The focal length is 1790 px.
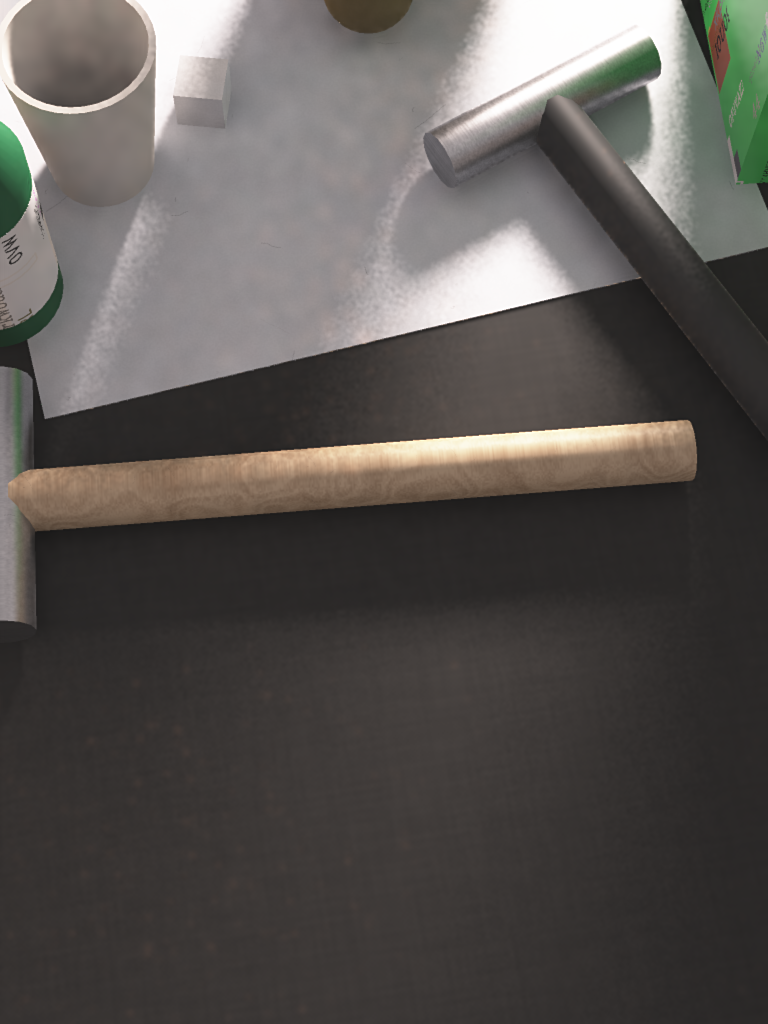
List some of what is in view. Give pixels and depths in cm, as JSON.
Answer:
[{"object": "hammer", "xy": [612, 194], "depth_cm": 76.6}, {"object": "cup", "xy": [81, 74], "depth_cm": 77.4}]

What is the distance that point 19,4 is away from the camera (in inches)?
28.63

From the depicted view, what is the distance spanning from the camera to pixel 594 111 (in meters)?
0.80

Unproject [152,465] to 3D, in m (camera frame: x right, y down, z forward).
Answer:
(-0.093, -0.019, 0.717)

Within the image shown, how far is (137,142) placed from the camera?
75.1 cm

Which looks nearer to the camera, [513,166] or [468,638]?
[468,638]

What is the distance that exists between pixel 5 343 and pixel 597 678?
286 millimetres

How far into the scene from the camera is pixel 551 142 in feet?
2.56

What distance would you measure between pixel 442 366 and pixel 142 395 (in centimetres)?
12.8

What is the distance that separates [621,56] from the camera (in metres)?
0.79

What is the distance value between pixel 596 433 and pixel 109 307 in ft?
0.71

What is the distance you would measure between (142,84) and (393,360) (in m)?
0.15

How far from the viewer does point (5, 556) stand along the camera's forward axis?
69.8 centimetres

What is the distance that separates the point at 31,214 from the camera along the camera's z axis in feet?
2.31

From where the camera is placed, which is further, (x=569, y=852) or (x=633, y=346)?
(x=633, y=346)

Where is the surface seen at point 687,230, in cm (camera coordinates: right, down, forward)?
(13.4, -12.4, 78.8)

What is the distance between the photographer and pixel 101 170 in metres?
0.76

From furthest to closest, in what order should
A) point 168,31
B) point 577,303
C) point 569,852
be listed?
point 168,31 → point 577,303 → point 569,852
